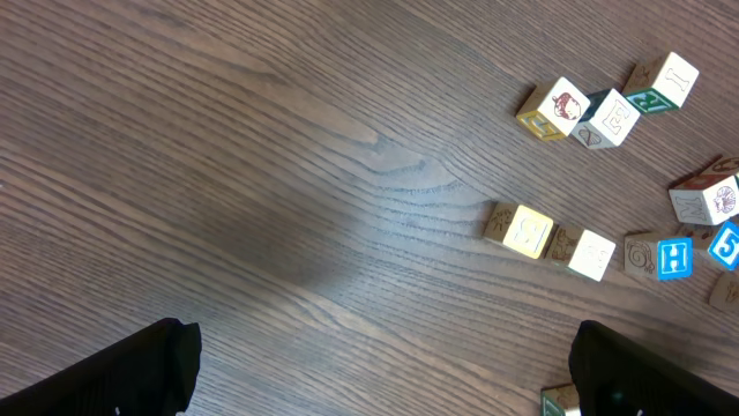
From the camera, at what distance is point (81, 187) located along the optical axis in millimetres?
239

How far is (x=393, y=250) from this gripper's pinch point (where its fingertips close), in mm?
184

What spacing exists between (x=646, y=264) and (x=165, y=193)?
361 mm

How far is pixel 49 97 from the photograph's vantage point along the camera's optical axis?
0.233 meters

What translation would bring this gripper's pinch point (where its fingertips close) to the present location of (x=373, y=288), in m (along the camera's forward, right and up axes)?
(0.182, 0.002, -0.024)

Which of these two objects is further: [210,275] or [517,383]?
[517,383]

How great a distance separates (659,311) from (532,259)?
134 millimetres

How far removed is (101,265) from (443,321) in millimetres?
243

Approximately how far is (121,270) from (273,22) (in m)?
0.195

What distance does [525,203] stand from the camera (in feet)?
0.968

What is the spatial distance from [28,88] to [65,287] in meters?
0.127

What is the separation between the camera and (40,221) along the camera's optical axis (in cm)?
23.6

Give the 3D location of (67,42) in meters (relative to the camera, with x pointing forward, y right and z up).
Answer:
(0.233, -0.191, 0.105)

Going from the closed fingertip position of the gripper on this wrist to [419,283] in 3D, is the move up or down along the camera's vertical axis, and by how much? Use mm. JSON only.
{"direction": "down", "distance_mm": 22}

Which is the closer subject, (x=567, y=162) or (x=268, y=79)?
(x=268, y=79)

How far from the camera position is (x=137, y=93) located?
241mm

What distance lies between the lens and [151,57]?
24.2cm

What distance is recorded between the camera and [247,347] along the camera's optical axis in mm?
264

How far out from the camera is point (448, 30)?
0.275 m

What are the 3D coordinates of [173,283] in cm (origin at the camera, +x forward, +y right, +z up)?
(25.3, -13.4, -5.0)

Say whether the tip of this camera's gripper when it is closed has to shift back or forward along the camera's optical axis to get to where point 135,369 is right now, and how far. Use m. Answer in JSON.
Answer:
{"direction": "back", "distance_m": 0.021}

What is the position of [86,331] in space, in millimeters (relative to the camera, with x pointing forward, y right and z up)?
(245, -188, -80)

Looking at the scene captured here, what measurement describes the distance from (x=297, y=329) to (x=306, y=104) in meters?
0.160

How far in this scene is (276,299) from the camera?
266 millimetres

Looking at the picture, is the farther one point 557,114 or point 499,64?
point 499,64
